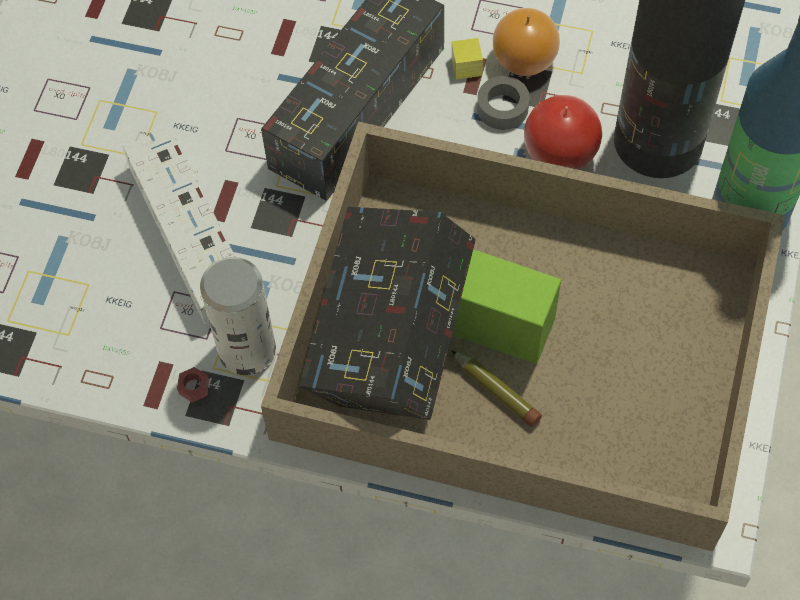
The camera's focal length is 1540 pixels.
depth to pixel column 299, row 311: 135 centimeters.
depth at the cube at column 467, row 58: 153 centimeters.
the box at column 388, row 311 distance from lens: 130 centimeters.
which farther pixel column 318, row 147 vs pixel column 797, row 312: Pixel column 797, row 312.
pixel column 407, row 461 camera distance: 133 centimeters.
the box at column 388, row 311 ↔ the cube at column 467, row 58 distance: 35 centimeters.
pixel column 519, row 468 camera distance: 128 centimeters.
